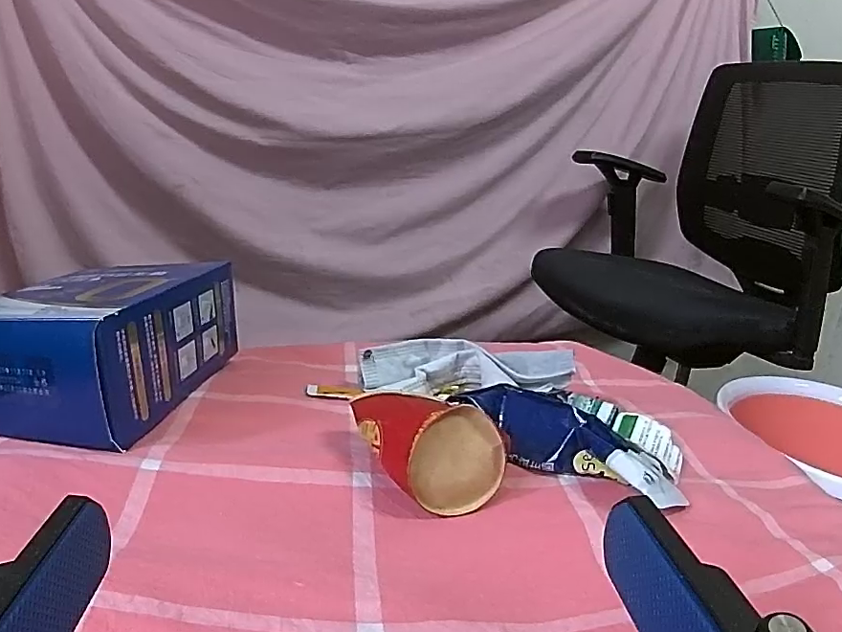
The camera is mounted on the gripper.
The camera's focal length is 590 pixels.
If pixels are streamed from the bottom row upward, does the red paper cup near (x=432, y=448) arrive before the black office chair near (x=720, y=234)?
Yes
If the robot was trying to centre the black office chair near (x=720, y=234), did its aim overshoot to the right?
No
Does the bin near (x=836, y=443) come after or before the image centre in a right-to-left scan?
Before
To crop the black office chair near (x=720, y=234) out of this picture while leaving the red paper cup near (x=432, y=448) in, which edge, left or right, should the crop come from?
Right
